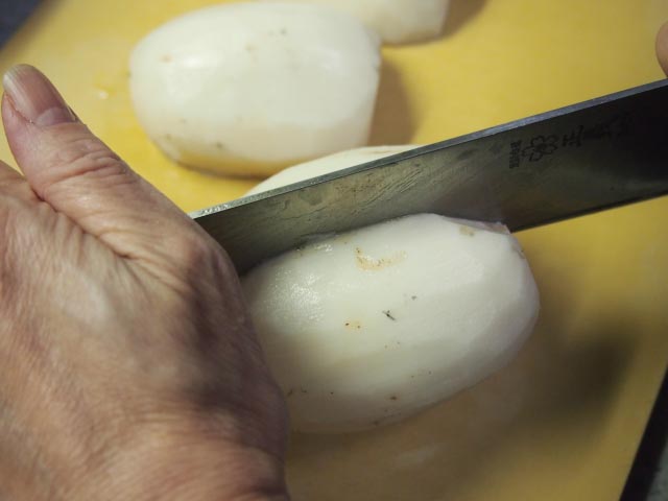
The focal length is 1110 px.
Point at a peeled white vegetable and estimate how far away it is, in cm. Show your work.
Location: (390, 318)
Edges: (265, 352), (532, 279)
Size in the image = sqrt((532 - 265)^2 + (352 - 279)^2) = 277 px
Actual size ≈ 7.3 cm
Depth = focal length * actual size / size in the image = 1110 * 7.3 / 277 = 29.3 cm
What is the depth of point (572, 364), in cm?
32.3
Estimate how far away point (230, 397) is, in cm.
24.2
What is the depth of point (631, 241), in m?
0.34
